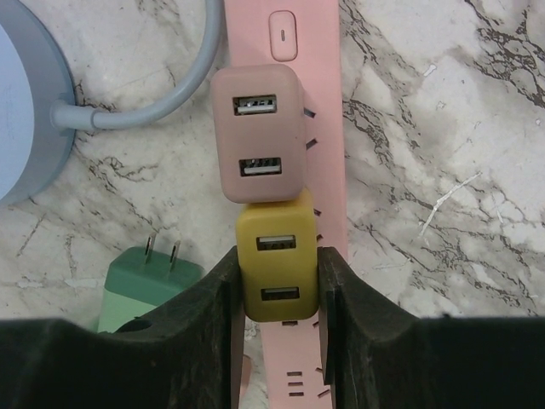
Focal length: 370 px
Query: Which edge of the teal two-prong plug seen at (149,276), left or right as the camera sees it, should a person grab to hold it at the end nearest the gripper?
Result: Right.
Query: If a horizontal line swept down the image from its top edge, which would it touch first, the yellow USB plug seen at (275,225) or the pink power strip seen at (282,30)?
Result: The pink power strip.
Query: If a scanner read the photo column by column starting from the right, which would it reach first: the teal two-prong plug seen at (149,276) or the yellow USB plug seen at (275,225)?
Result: The yellow USB plug.
